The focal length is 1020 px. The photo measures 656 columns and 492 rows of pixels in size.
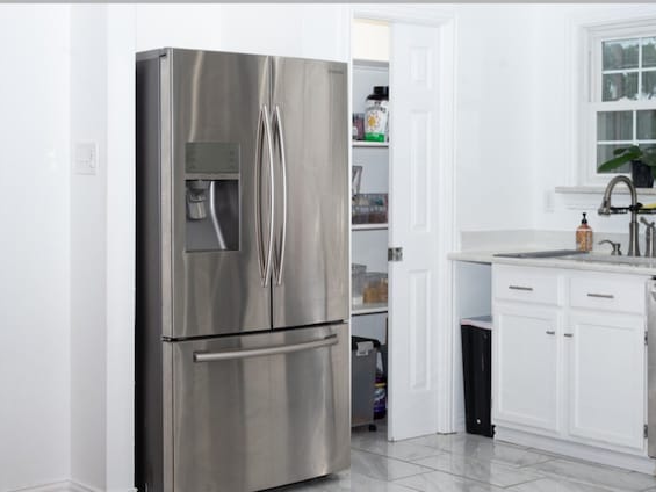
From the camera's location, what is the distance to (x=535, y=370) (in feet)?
15.7

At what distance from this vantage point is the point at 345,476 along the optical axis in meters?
4.39

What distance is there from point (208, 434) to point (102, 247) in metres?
0.82

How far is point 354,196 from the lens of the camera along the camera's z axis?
518 centimetres

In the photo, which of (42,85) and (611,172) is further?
(611,172)

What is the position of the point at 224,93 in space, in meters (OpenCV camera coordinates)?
(-0.39, -0.58, 3.88)

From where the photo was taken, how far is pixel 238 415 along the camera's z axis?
397 centimetres

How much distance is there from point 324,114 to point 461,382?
174cm

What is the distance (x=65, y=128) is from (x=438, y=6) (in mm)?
1987

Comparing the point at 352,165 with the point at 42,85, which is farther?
the point at 352,165

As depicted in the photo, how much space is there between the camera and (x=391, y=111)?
4940mm

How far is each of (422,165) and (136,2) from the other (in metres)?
1.66

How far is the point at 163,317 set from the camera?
12.6 feet

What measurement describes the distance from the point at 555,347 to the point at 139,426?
6.31ft

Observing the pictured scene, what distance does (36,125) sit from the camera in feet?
13.0

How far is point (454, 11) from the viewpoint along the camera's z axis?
5076 mm

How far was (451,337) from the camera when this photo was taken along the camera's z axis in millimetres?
5154

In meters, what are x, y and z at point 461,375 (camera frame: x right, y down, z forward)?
(0.68, 0.66, 5.20)

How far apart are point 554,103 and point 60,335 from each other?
288 cm

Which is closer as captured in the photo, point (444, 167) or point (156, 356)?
point (156, 356)

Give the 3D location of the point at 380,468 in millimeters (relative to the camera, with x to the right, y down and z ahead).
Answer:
(231, 983, 4515)
